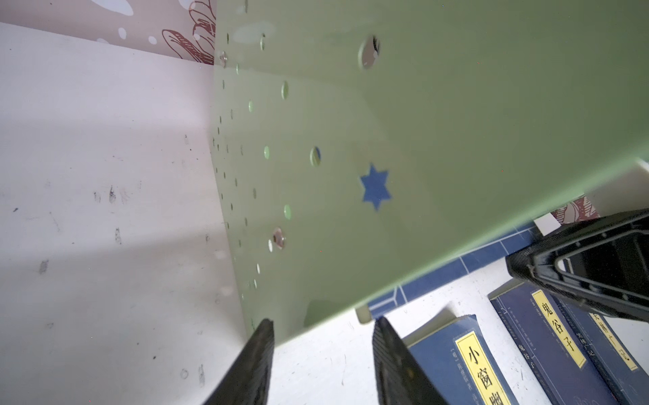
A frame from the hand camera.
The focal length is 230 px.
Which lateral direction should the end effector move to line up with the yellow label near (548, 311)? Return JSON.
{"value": "right"}
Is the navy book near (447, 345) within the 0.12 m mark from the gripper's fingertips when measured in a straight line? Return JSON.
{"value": false}
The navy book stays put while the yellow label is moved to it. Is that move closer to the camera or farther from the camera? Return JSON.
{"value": "closer"}
